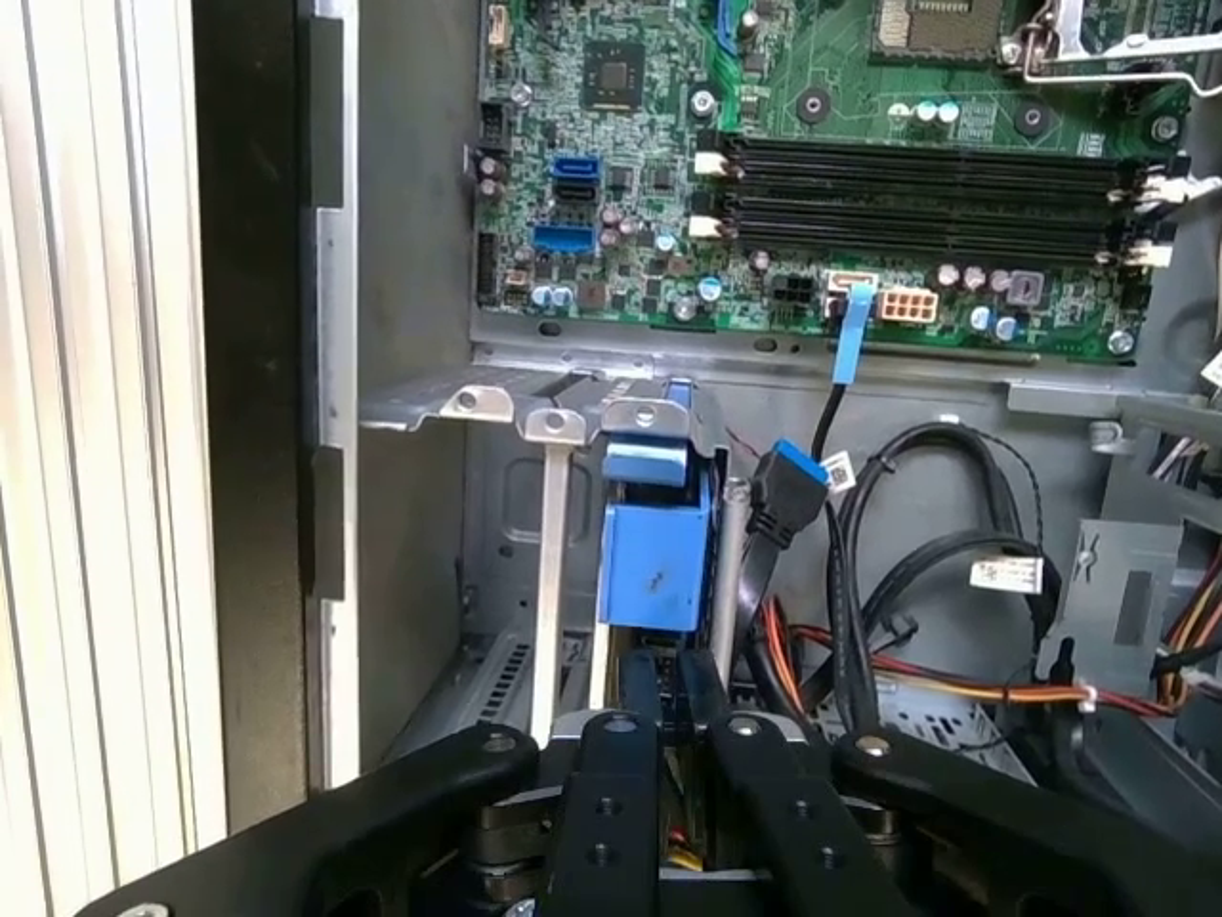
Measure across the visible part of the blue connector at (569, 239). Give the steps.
Physical size ≈ 2.3 cm
Opposite edges: (533, 239), (594, 239)
Apparent size = 594 − 533 = 61 px
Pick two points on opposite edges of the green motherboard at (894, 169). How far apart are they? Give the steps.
Physical size ≈ 23.1 cm
Opposite edges: (482, 134), (1138, 190)
Apparent size = √((1138 − 482)² + (190 − 134)²) = 658 px
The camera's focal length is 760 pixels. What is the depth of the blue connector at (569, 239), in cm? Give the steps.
Depth = focal length × physical size / apparent size = 760 × 2.3 / 61 = 28.7 cm
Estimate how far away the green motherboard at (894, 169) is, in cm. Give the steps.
Depth = focal length × physical size / apparent size = 760 × 23.1 / 658 = 26.7 cm
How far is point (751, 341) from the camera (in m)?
0.296
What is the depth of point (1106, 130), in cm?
26.0
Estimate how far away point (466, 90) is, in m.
0.264
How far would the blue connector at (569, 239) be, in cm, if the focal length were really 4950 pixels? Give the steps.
Depth = focal length × physical size / apparent size = 4950 × 2.3 / 61 = 186.6 cm
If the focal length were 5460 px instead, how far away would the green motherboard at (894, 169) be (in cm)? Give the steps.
Depth = focal length × physical size / apparent size = 5460 × 23.1 / 658 = 191.7 cm
